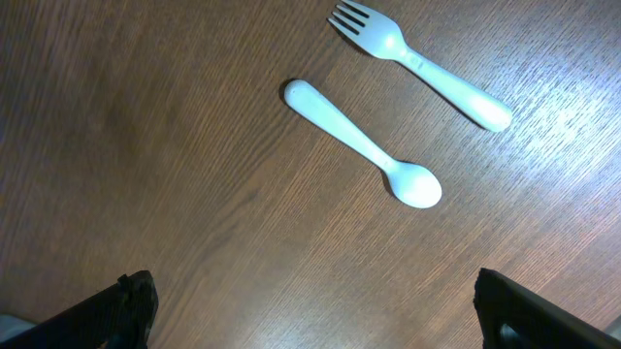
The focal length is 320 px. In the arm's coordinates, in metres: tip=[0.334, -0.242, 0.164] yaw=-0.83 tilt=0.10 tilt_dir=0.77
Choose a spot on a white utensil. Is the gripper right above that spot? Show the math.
White utensil: at (414, 184)
Going straight down, the gripper lands at: (309, 147)
Offset right in the image: about 0.087 m
Offset up in the image: about -0.029 m
Image right, in the arm's axes = (cos(yaw), sin(yaw)) = (cos(-0.83), sin(-0.83)) = (0.675, -0.738)
Image up, in the arm's axes = (-sin(yaw), cos(yaw)) = (0.738, 0.675)
Move = offset right * image right + offset up * image up = 0.087 * (0.675, -0.738) + (-0.029) * (0.738, 0.675) = (0.037, -0.084) m
Target = tip + move = (0.334, -0.242) + (0.037, -0.084) = (0.371, -0.326) m
Distance to move = sqrt(0.037^2 + (-0.084)^2) = 0.092 m
Lined up (within 0.02 m)? 0.092 >= 0.02, so no
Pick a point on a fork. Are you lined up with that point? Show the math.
Fork: at (374, 32)
Going straight down, the gripper lands at: (309, 147)
Offset right in the image: about 0.044 m
Offset up in the image: about 0.085 m
Image right, in the arm's axes = (cos(yaw), sin(yaw)) = (cos(-0.83), sin(-0.83)) = (0.675, -0.738)
Image up, in the arm's axes = (-sin(yaw), cos(yaw)) = (0.738, 0.675)
Move = offset right * image right + offset up * image up = 0.044 * (0.675, -0.738) + 0.085 * (0.738, 0.675) = (0.092, 0.025) m
Target = tip + move = (0.334, -0.242) + (0.092, 0.025) = (0.426, -0.217) m
Distance to move = sqrt(0.092^2 + 0.025^2) = 0.095 m
Lined up (within 0.02 m)? 0.095 >= 0.02, so no
